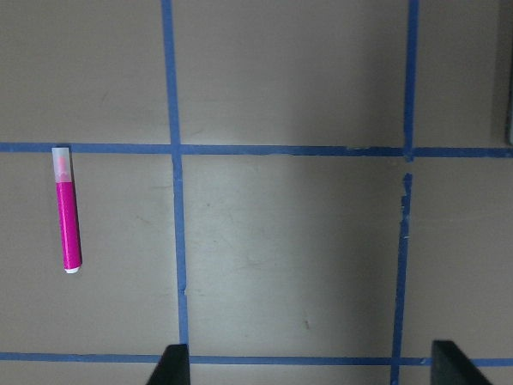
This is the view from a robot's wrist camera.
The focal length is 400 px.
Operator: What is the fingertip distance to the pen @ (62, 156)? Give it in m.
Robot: 0.360
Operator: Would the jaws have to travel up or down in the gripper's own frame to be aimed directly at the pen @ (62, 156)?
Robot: up
